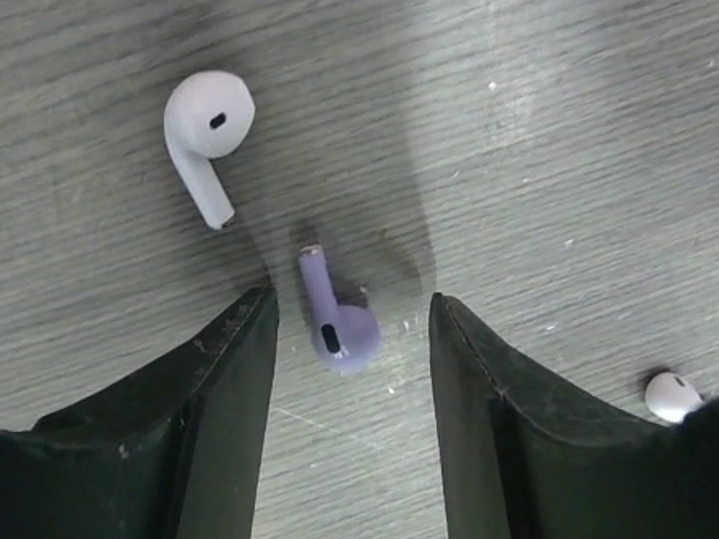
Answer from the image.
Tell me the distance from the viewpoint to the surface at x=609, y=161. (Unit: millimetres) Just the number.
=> 150
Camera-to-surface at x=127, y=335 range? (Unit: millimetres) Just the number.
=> 148
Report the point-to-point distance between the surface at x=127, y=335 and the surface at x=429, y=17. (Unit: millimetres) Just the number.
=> 97
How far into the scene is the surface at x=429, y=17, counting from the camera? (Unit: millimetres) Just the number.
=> 123
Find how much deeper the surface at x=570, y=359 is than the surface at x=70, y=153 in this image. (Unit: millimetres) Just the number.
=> 61
